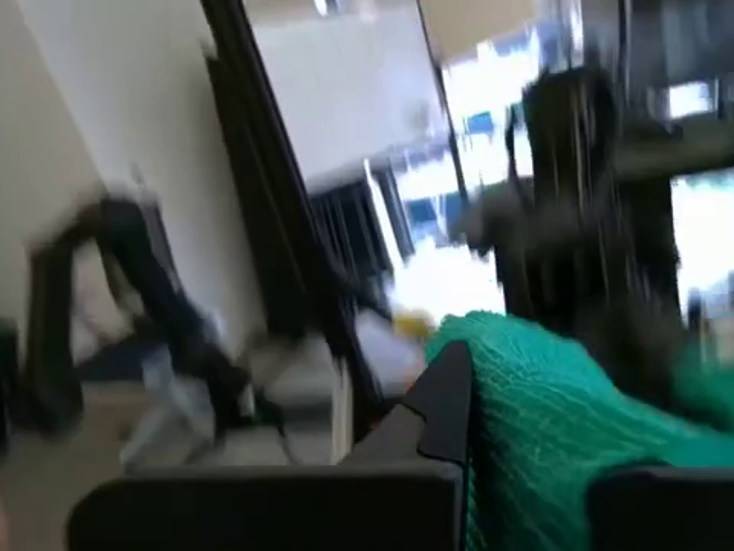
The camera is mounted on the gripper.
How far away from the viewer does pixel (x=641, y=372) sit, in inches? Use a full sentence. In camera coordinates, pixel (x=641, y=372) has a depth of 7 in.
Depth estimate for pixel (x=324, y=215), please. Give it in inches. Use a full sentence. Pixel (x=324, y=215) lies at roughly 116 in from the camera.
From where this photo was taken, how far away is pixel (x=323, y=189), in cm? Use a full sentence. The camera is separated from pixel (x=323, y=189) by 292 cm.
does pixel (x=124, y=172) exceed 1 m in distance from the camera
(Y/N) Y
